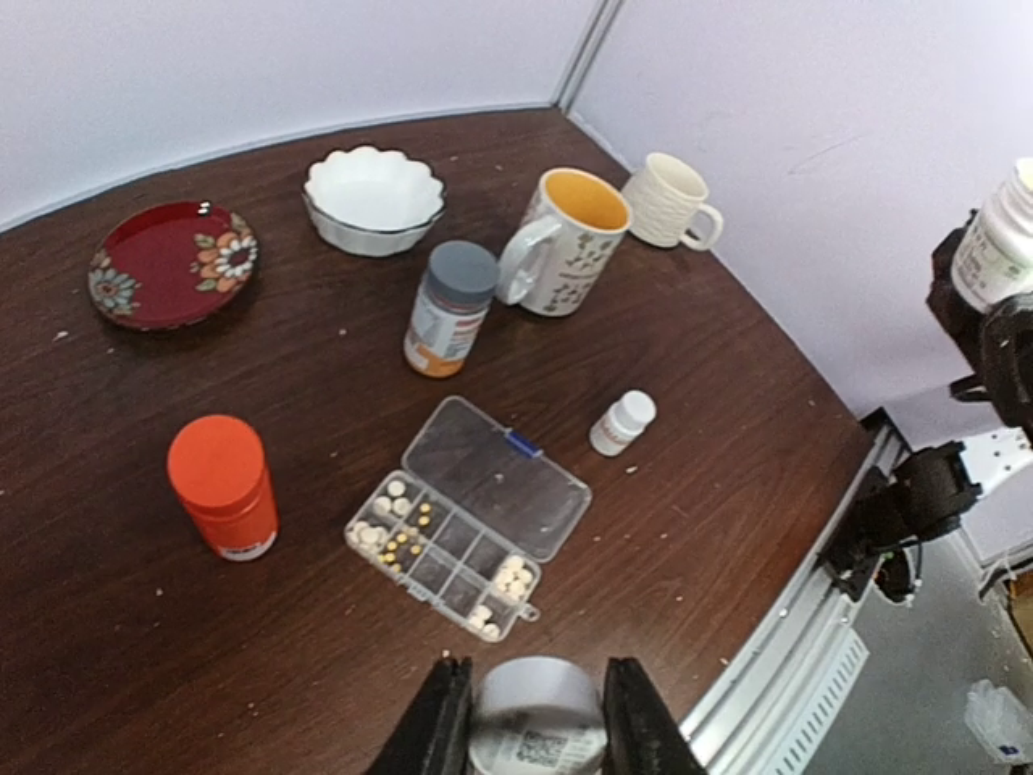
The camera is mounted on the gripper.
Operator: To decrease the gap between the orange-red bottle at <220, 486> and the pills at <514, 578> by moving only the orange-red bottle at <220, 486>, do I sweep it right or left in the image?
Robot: right
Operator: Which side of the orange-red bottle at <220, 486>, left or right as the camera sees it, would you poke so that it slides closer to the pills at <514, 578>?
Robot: left
